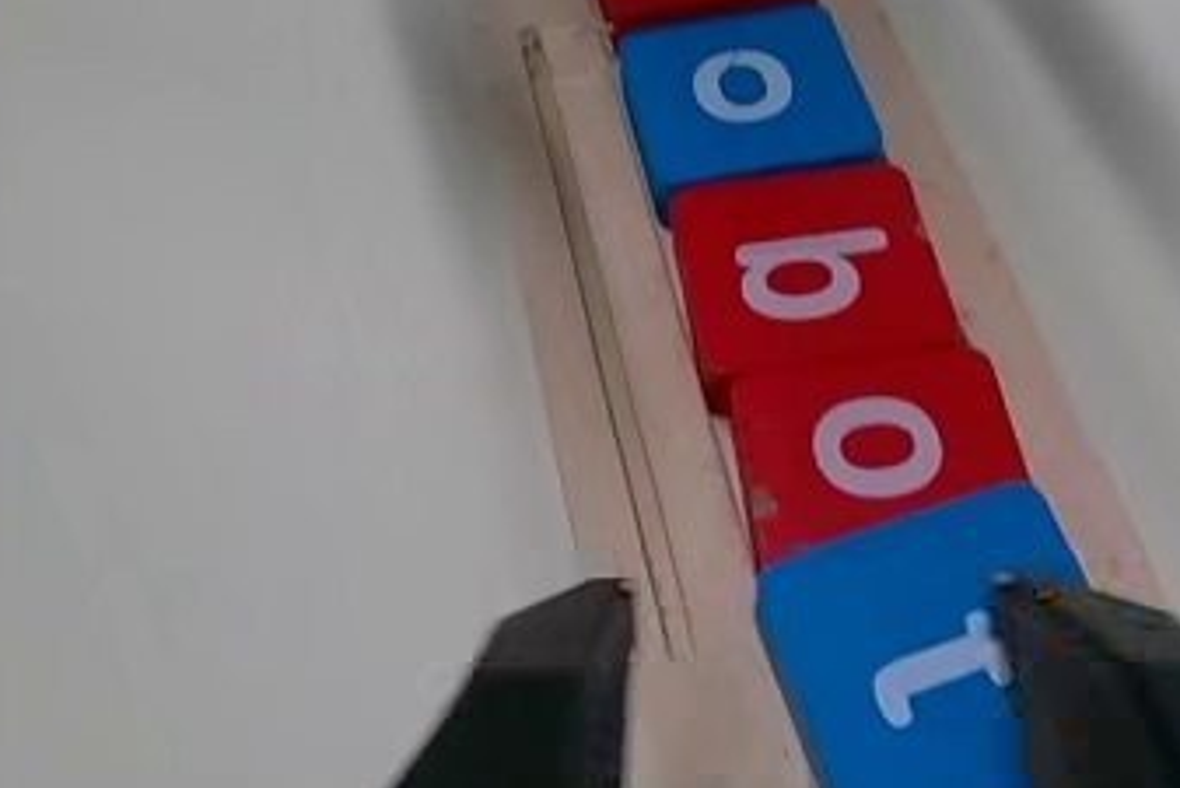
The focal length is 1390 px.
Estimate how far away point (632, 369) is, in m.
0.17
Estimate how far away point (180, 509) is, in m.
0.17
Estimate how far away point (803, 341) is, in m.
0.17
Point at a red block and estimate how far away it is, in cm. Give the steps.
Position in the image: (810, 267)
Opposite edges: (688, 303), (924, 239)
Apparent span = sqrt((924 - 688)**2 + (303 - 239)**2) = 245 px
Physical span ~ 3.1 cm
Distance from the camera = focal length * physical span / apparent span = 1390 * 3.1 / 245 = 17.6 cm
